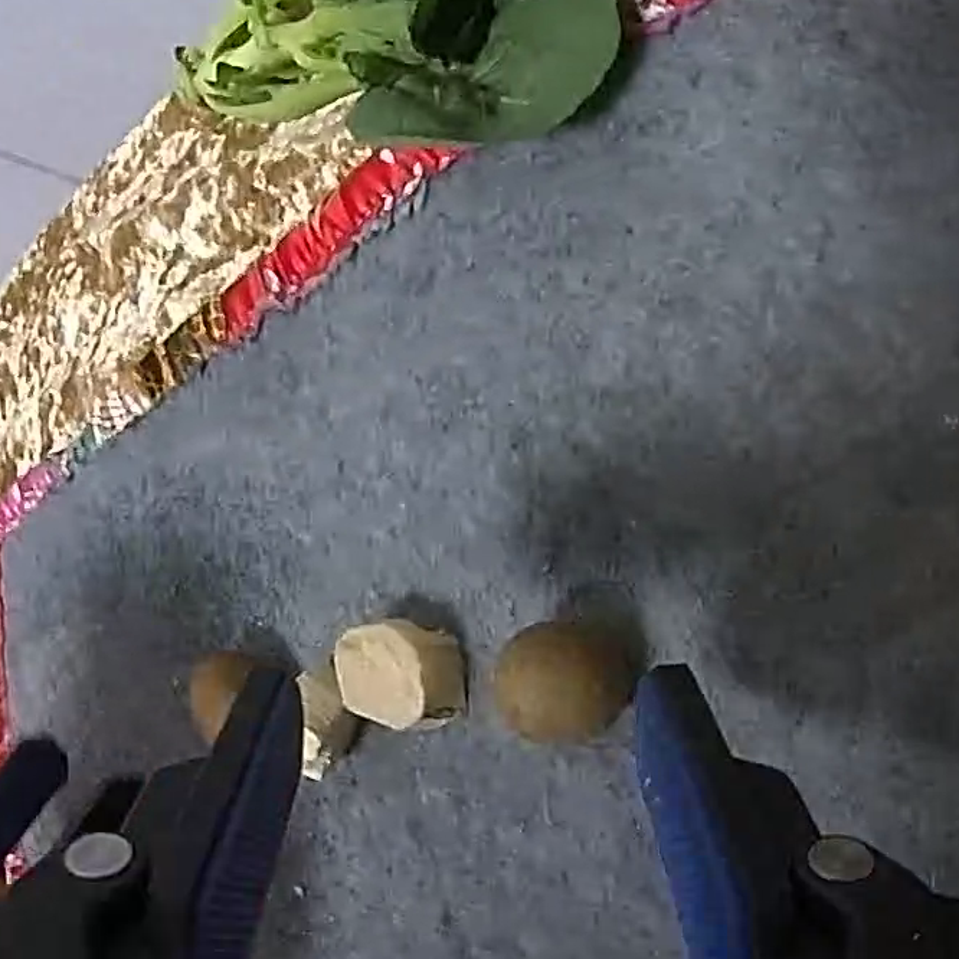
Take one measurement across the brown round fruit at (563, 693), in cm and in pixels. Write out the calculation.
Physical size ≈ 2.1 cm
Edge pixels: (563, 621), (563, 740)
Size in the image = 740 - 621 = 119 px
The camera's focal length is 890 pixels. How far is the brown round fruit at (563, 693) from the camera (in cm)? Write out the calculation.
Distance from the camera = focal length × physical size / size in the image = 890 × 2.1 / 119 = 15.7 cm
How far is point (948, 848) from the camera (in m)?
0.108
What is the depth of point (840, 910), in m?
0.068
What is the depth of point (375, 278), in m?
0.191
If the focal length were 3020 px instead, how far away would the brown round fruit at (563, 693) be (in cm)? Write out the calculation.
Distance from the camera = focal length × physical size / size in the image = 3020 × 2.1 / 119 = 53.3 cm
